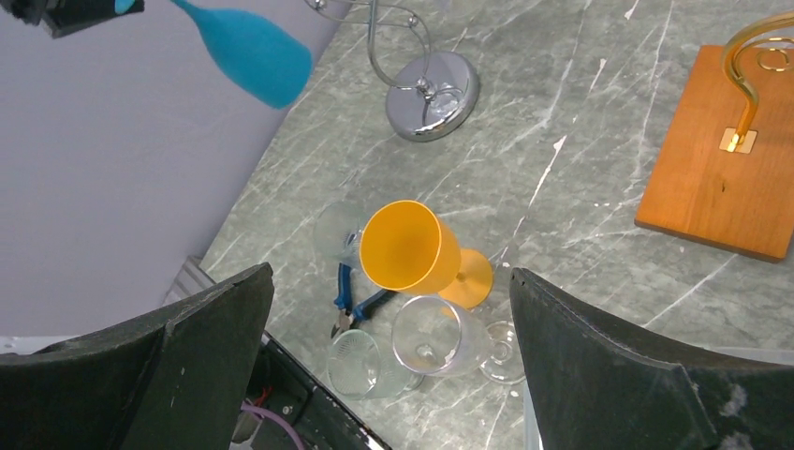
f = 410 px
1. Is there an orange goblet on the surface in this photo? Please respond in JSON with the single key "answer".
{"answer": "yes"}
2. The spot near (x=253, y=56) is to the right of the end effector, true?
no
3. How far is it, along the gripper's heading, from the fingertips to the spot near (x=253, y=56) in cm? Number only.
30.8
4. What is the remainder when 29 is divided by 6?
The remainder is 5.
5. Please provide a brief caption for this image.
Drinking vessels and racks on a marbled surface
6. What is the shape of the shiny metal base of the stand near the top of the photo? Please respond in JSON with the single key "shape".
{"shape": "round"}
